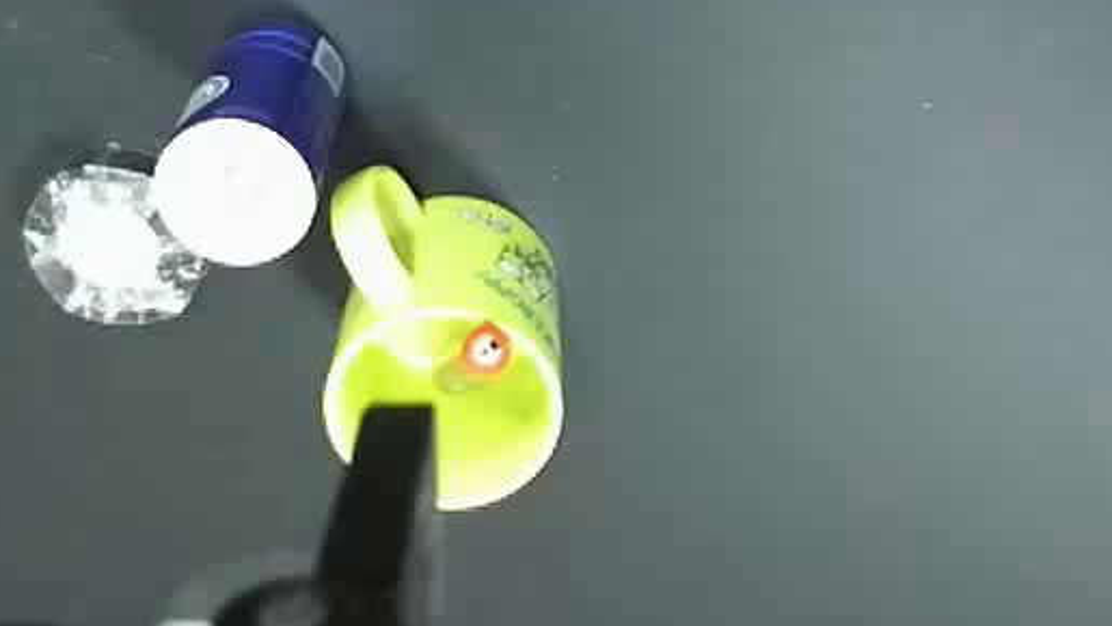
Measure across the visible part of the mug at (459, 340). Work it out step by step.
Real span ≈ 7.9 cm
Opposite edges: (338, 335), (558, 345)
Span in pixels = √((558 - 338)² + (345 - 335)²) = 220 px
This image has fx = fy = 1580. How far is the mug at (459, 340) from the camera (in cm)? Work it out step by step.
Distance from the camera = focal length × real span / span in pixels = 1580 × 7.9 / 220 = 56.7 cm
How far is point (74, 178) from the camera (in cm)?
61.4
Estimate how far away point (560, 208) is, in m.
0.645
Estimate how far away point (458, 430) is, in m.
0.620
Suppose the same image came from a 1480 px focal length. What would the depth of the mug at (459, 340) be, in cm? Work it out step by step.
Distance from the camera = focal length × real span / span in pixels = 1480 × 7.9 / 220 = 53.1 cm
